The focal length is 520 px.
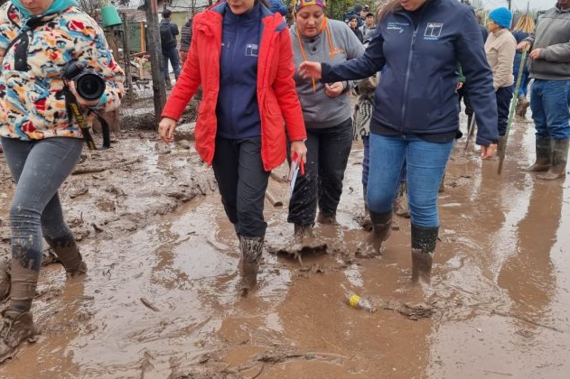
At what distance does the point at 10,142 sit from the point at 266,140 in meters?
1.40

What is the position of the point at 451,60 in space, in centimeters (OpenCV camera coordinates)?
(95, -74, 296)

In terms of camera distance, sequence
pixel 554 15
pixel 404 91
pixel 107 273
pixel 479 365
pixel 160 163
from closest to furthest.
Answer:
pixel 479 365, pixel 404 91, pixel 107 273, pixel 554 15, pixel 160 163

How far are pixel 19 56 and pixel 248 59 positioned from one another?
120 centimetres

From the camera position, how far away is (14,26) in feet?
8.81

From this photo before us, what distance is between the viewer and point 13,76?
265cm

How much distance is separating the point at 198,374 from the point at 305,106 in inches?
82.2

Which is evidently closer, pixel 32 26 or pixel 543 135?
pixel 32 26

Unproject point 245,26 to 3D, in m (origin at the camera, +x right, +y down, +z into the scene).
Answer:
(-0.23, -0.94, 2.98)

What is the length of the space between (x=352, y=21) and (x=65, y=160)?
9.68 meters

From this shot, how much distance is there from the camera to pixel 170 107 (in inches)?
125

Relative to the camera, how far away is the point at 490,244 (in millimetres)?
4223

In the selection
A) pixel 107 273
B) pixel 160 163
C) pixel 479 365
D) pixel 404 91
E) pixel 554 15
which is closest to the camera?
pixel 479 365

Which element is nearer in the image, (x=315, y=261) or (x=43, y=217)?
(x=43, y=217)

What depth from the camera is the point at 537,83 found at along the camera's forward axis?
5840 mm

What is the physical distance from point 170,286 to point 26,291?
3.17 ft

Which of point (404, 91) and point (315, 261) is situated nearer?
point (404, 91)

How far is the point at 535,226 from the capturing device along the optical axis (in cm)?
463

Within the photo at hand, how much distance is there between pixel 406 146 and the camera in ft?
10.6

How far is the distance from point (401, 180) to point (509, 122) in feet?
8.92

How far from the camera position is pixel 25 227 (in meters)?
2.68

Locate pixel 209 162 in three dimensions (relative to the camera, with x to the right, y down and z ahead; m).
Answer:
(-0.46, -0.16, 3.13)

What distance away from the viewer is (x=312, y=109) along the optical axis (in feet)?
12.5
